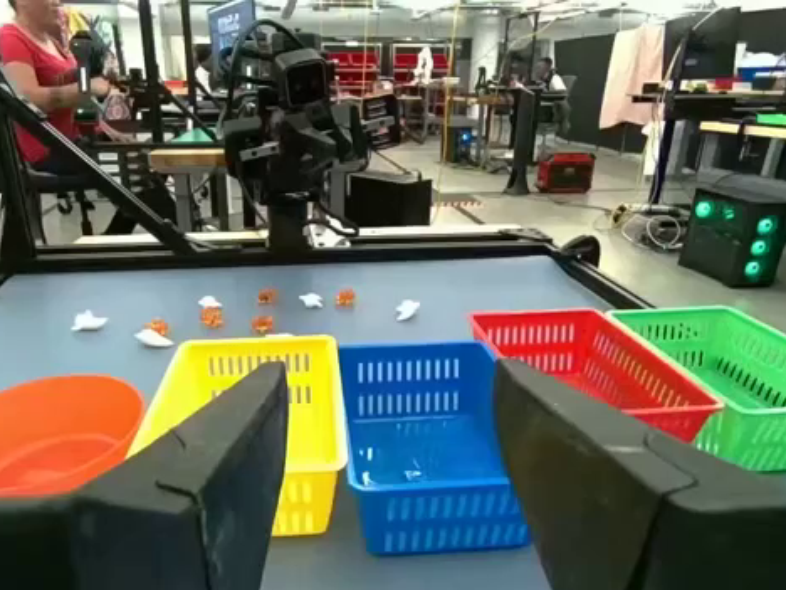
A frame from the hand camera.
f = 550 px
**Question:** What's the vertical misalignment between the gripper heading and the blue basket located at [400, 461], seen in the wrist cam?
A: 166 mm up
B: 166 mm down
**Answer:** B: 166 mm down

**Question:** Is the yellow basket located at [214, 362] beyond where the jaws end up after a 100 mm advance along their pointing direction?
A: No
B: Yes
**Answer:** B: Yes

**Question:** The gripper needs to line up with the blue basket located at [400, 461]; what side-to-side move does that take?
A: 31 mm to the right
B: 31 mm to the left
**Answer:** A: 31 mm to the right

**Question:** Is the yellow basket located at [214, 362] left or right of the gripper, and by how much?
A: 99 mm to the left
B: 99 mm to the right
**Answer:** A: 99 mm to the left

**Question:** Does the TCP fall short of the blue basket located at [400, 461] after 300 mm along its heading?
A: No
B: Yes
**Answer:** A: No

**Question:** whats the distance gripper tips -> the red basket located at [568, 343]
A: 391 mm
B: 572 mm
**Answer:** A: 391 mm

